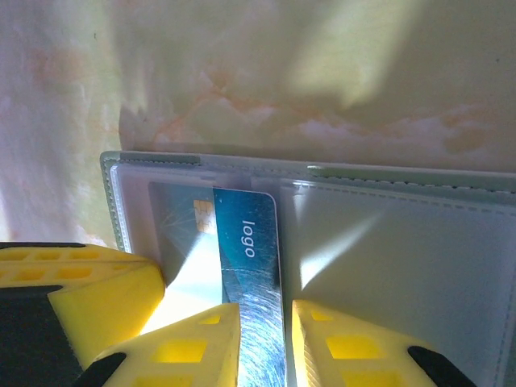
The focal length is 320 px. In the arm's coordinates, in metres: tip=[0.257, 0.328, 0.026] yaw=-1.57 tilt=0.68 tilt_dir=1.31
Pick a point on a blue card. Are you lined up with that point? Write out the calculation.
Blue card: pixel (242, 234)
Going straight down, the gripper lands at: (274, 309)
Error right in the image ~ -0.011 m
Error up in the image ~ 0.023 m
Image right, in the arm's axes = (cos(yaw), sin(yaw)) = (cos(-1.57), sin(-1.57)) = (0.001, -1.000)
Image up, in the arm's axes = (-sin(yaw), cos(yaw)) = (1.000, 0.001)
Move = error right * image right + error up * image up = -0.011 * (0.001, -1.000) + 0.023 * (1.000, 0.001) = (0.023, 0.011) m
Goal = tip + move = (0.257, 0.328) + (0.023, 0.011) = (0.280, 0.339) m
Length of the move = sqrt(0.023**2 + 0.011**2) = 0.025 m
Lined up (within 0.02 m)? 0.025 >= 0.02, so no
